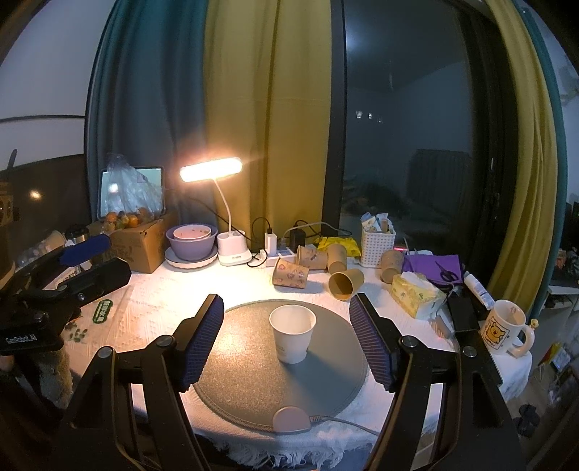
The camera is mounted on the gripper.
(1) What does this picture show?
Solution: It shows a robot gripper facing a white cup on a round grey mat, on a cluttered table in front of curtained windows.
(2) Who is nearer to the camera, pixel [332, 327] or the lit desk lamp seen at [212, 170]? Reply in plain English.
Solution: That's pixel [332, 327].
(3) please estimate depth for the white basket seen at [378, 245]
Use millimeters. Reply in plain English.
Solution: It's 632 mm away.
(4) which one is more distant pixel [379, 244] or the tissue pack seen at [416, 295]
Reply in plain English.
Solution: Pixel [379, 244] is further away.
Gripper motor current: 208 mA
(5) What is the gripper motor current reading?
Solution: 208 mA
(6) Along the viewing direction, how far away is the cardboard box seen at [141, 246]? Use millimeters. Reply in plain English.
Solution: The depth is 520 mm.
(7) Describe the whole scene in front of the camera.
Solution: A white cup stands on a round grey mat on a cluttered table, with black gripper fingers reaching in from the bottom of the view. Around it are brown cups, a lit white desk lamp, a cardboard box, a white basket and a light-coloured mug. Behind the table are tall dark windows with blue and yellow curtains.
